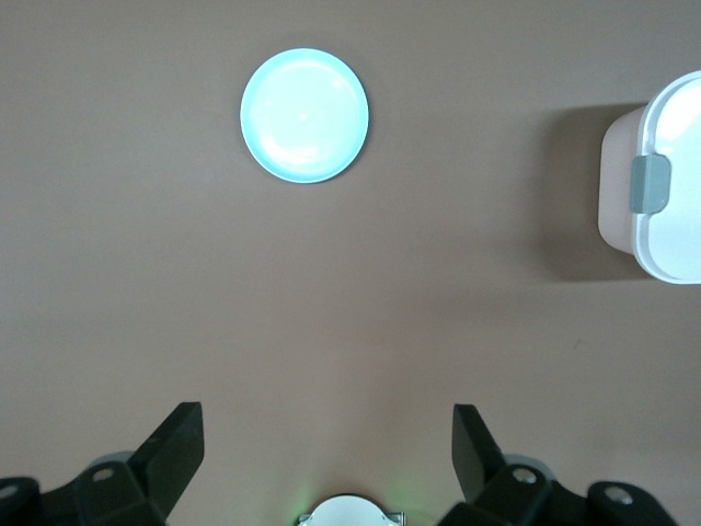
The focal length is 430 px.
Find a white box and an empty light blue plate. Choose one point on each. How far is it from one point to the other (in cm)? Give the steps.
White box: pixel (662, 186), depth: about 47.3 cm
Empty light blue plate: pixel (306, 115), depth: about 61.8 cm
Gap in the image plane: about 43.7 cm
Depth gap = 61.8 - 47.3 = 14.5 cm
Straight-line distance = sqrt(gap in the image plane^2 + depth gap^2) = sqrt(43.7^2 + 14.5^2) = 46.0 cm
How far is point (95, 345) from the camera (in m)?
0.708
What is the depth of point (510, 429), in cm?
70.7
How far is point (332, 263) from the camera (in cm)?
66.5
